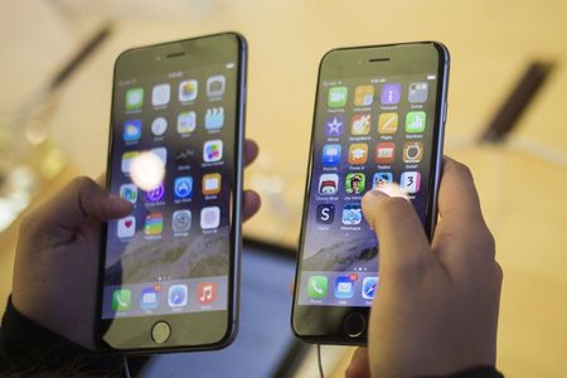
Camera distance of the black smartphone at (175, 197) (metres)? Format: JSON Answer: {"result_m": 0.513}
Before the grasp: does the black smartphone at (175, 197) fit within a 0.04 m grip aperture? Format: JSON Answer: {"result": false}
